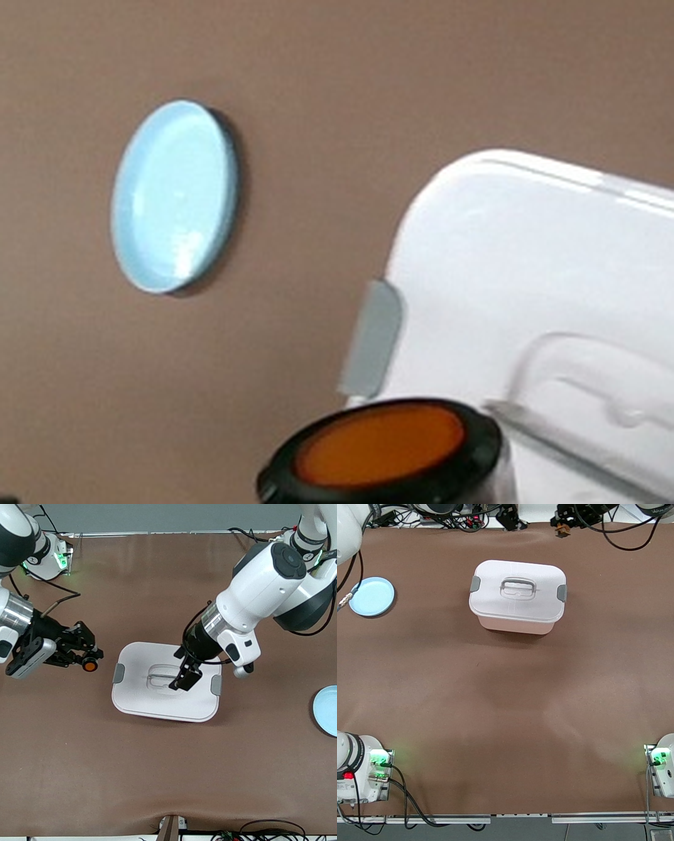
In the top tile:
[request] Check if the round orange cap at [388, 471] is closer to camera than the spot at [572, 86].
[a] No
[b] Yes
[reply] [b]
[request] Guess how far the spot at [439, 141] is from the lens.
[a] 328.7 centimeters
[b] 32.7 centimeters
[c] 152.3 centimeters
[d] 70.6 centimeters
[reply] [d]
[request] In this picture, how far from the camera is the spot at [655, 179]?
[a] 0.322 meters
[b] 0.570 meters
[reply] [b]
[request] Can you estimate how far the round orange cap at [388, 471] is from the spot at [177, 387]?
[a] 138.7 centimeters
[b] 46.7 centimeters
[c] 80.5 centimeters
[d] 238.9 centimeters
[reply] [c]
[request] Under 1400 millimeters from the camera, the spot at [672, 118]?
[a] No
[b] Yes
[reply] [b]
